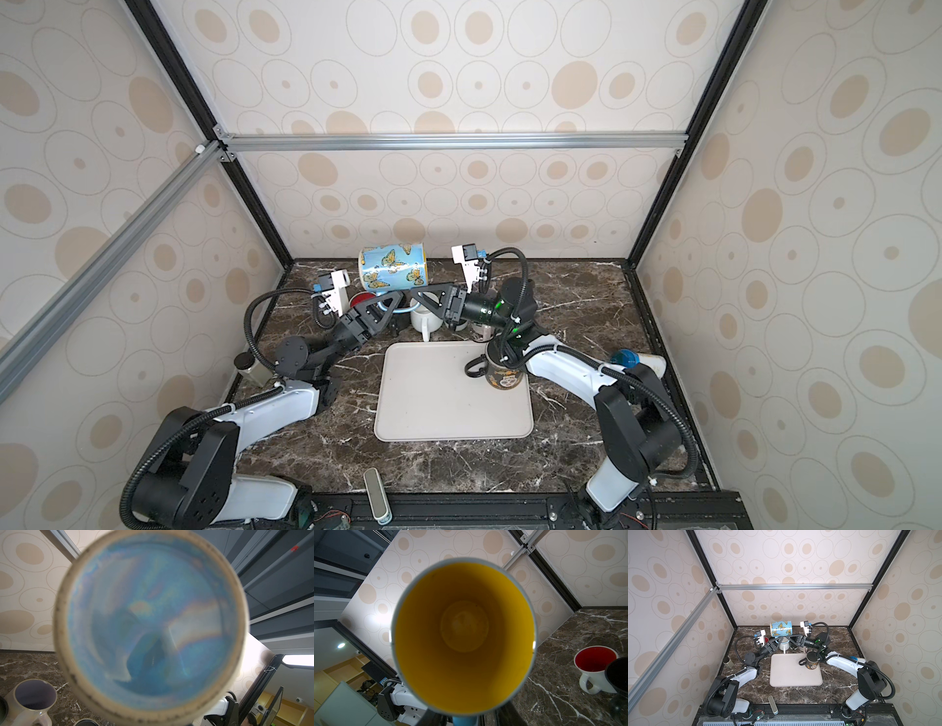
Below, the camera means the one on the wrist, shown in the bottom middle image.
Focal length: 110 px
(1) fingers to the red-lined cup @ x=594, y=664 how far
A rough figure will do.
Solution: I estimate 44 cm.
